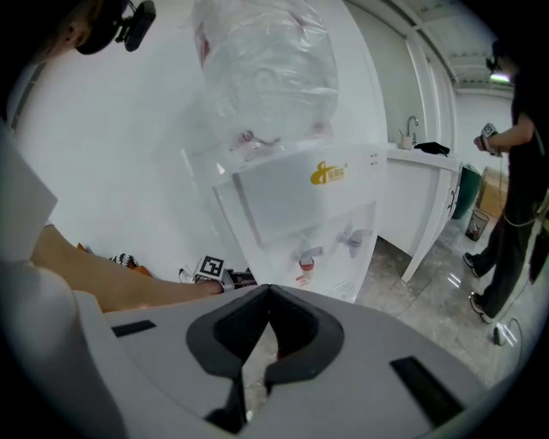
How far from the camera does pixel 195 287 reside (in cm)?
25.3

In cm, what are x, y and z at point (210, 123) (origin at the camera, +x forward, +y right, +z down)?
(43.1, -26.2, -39.4)

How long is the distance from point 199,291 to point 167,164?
533 millimetres

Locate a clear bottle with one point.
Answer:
(266, 68)

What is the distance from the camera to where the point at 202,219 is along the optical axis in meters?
0.588

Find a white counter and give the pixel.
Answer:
(428, 176)

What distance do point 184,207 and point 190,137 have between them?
31.2 cm

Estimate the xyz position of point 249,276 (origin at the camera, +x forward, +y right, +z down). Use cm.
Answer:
(34.8, -7.1, 16.3)

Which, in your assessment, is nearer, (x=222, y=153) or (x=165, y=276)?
(x=222, y=153)

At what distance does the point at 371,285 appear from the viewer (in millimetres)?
713

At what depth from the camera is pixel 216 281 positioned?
0.289m

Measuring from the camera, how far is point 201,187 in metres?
0.527

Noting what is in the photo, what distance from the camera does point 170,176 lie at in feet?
1.530

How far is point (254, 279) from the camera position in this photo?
353 mm

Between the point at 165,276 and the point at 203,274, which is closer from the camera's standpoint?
the point at 203,274

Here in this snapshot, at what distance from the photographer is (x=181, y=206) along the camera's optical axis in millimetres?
532

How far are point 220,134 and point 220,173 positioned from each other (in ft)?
0.552

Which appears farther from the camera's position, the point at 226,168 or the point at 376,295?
the point at 376,295

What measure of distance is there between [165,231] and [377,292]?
1.319m
